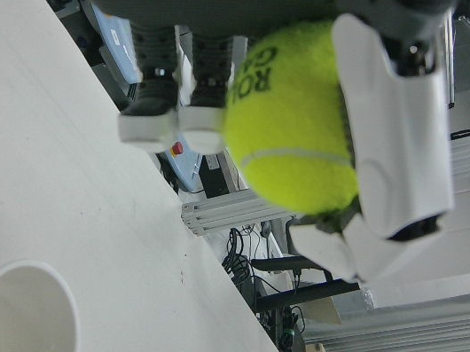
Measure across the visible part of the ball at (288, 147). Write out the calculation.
True size ≈ 4.8 cm
Edges: (270, 36), (299, 213)
Size in the image = √((299 - 270)² + (213 - 36)²) = 179 px
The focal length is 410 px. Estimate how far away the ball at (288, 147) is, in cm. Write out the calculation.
Depth = focal length · true size / size in the image = 410 · 4.8 / 179 = 11.0 cm
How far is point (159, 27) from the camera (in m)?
0.131
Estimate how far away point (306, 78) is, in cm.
9.9
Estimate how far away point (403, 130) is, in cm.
7.8
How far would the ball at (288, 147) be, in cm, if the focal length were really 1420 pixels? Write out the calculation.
Depth = focal length · true size / size in the image = 1420 · 4.8 / 179 = 38.1 cm
